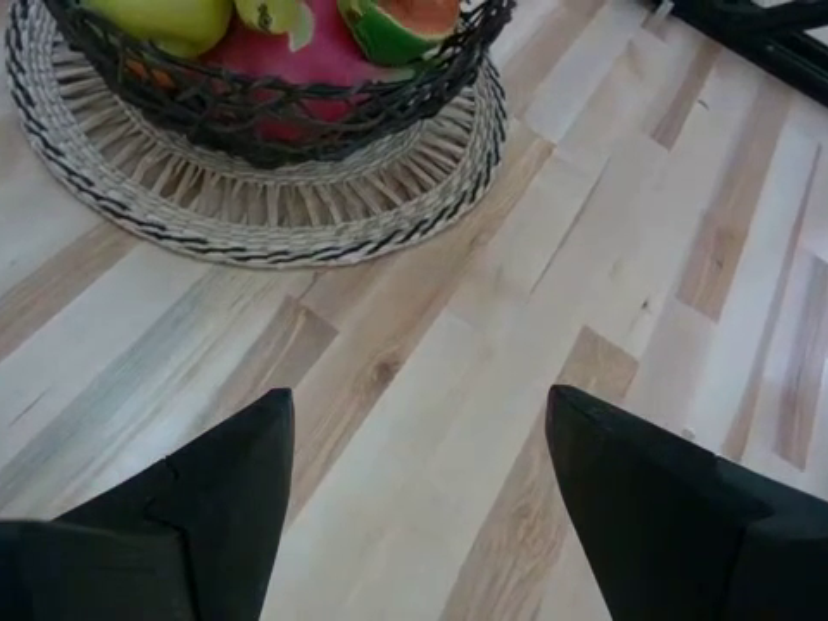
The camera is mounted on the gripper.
Along the gripper's forward direction, how far do the fingertips have left to the watermelon slice at pixel x=401, y=26?
[1] 40.9 cm [2] 25.2 cm
[2] 25.2 cm
The watermelon slice at pixel x=401, y=26 relative to the end effector axis, up/down, as seen from the wrist camera?
[1] up by 10.2 cm [2] down by 10.2 cm
[1] up by 10.2 cm
